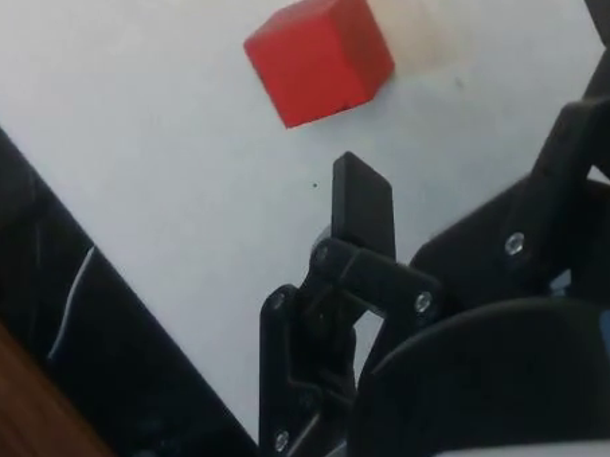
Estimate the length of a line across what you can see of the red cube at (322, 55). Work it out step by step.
Actual span ~ 6.7 cm
Opposite edges: (262, 82), (380, 31)
Apparent span = sqrt((380 - 262)**2 + (82 - 31)**2) = 129 px
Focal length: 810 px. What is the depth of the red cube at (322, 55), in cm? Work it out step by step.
Depth = focal length * actual span / apparent span = 810 * 6.7 / 129 = 42.1 cm
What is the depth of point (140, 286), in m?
0.573
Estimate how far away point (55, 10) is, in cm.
47.1
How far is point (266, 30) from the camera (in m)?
0.394
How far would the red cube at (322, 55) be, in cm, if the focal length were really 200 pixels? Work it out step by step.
Depth = focal length * actual span / apparent span = 200 * 6.7 / 129 = 10.4 cm
